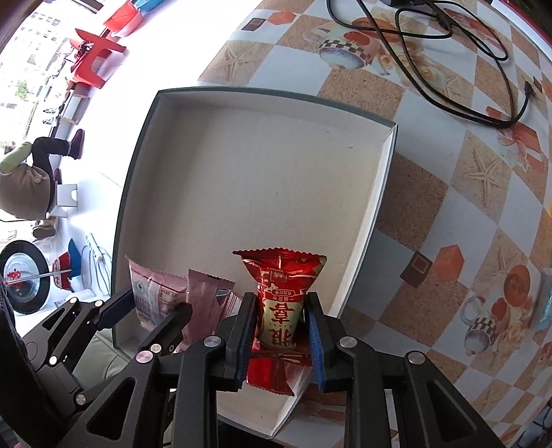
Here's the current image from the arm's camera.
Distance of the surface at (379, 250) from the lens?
approximately 154 millimeters
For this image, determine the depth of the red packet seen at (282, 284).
approximately 100 millimeters
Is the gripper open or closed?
Closed around a packet
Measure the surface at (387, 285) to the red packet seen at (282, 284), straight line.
approximately 98 millimeters
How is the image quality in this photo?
The picture is well lit and mostly clear.
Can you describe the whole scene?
A black gripper holds a shiny red and gold packet over a white rectangular tray that has a few more reddish packets at one end. The tray sits on a surface with a brown and beige checked pattern decorated with starfish and shells. A black cable lies near the top, and a cluttered floor area is visible on the left.
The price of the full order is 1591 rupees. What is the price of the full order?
The full order is priced at 1591 rupees.
